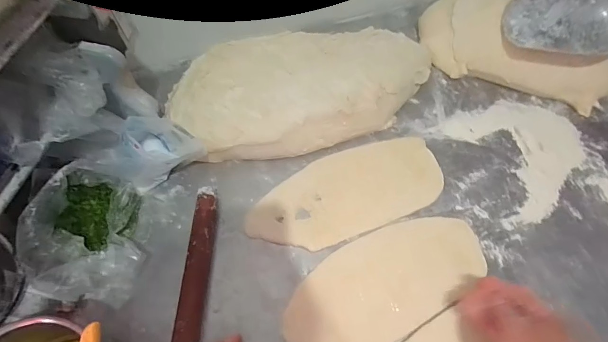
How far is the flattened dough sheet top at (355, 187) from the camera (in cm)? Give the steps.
Edge pixels: (246, 233), (436, 158)
Actual span ~ 31.1 cm
Span in the image = sqrt((436 - 246)**2 + (233 - 158)**2) = 204 px
Focal length ~ 340 px
Distance = focal length * actual span / span in the image = 340 * 31.1 / 204 = 51.8 cm
